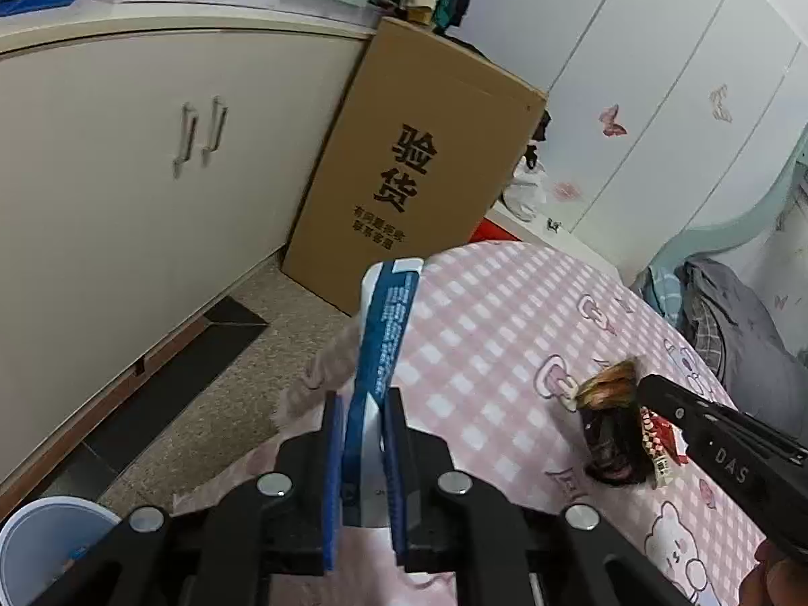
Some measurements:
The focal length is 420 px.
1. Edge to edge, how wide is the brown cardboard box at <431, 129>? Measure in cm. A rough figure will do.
44cm
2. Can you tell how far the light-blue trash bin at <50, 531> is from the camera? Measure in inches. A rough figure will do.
17in
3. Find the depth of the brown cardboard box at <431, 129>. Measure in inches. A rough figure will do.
36in
